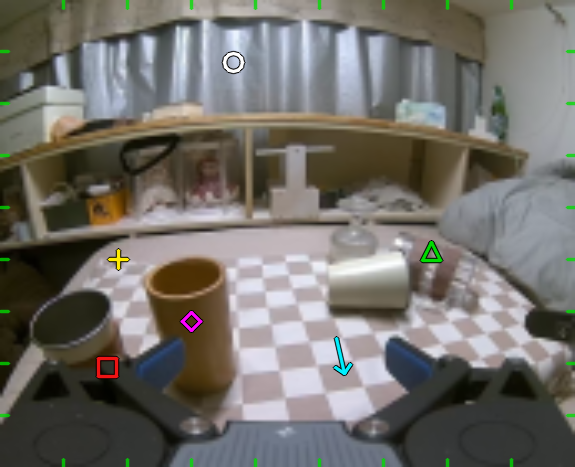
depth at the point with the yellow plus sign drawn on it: 0.549 metres
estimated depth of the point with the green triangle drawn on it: 0.402 metres
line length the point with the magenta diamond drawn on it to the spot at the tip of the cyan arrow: 0.168 metres
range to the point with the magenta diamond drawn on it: 0.221 metres
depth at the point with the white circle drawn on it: 0.939 metres
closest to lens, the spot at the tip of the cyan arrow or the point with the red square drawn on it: the point with the red square drawn on it
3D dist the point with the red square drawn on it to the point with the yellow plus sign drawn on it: 0.551 metres
